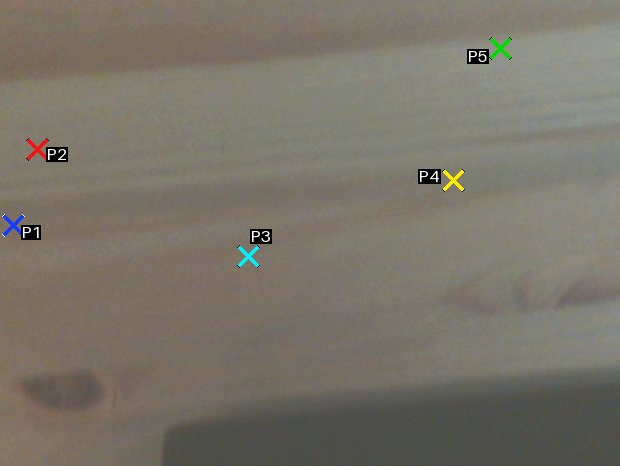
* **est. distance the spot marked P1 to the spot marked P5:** 6.9 inches
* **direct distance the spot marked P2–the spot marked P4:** 5.5 inches
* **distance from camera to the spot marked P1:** 12.0 inches
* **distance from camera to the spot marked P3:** 12.1 inches
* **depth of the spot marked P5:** 13.1 inches
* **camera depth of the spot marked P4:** 12.8 inches
